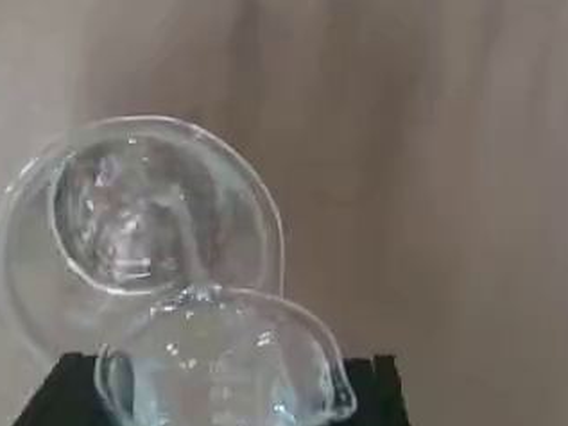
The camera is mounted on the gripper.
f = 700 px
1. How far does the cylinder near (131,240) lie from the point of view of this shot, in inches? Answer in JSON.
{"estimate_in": 10.6}
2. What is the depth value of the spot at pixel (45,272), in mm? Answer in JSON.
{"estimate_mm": 273}
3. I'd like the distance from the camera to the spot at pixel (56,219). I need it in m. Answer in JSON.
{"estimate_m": 0.265}
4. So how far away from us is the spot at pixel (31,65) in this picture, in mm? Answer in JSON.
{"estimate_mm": 261}
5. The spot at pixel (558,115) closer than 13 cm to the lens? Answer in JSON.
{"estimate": false}
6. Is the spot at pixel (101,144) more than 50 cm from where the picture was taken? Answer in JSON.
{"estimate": false}
